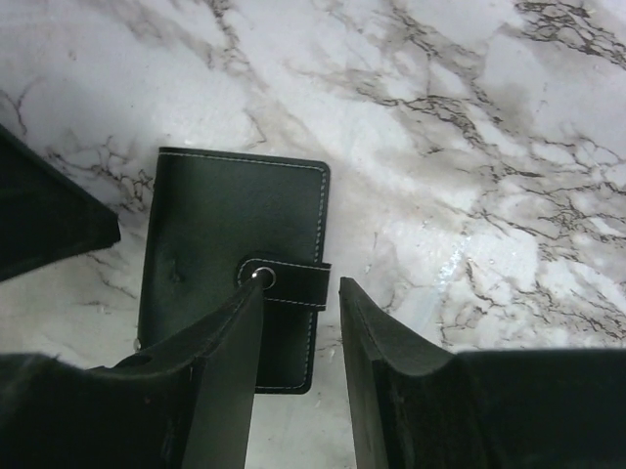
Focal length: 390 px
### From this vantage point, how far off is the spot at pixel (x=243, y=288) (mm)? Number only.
131

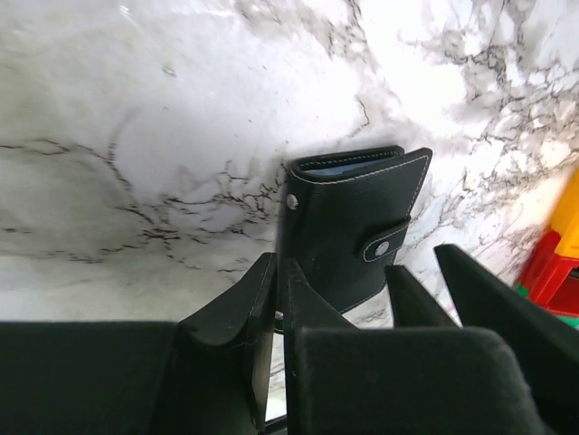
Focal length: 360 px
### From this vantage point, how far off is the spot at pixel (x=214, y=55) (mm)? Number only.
111

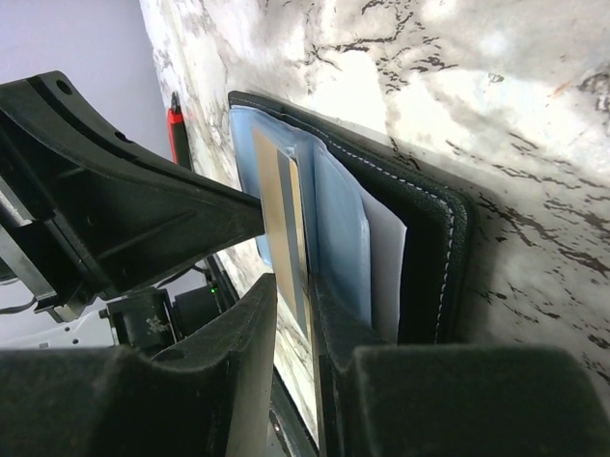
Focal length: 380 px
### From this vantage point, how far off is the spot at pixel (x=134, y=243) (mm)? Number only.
181

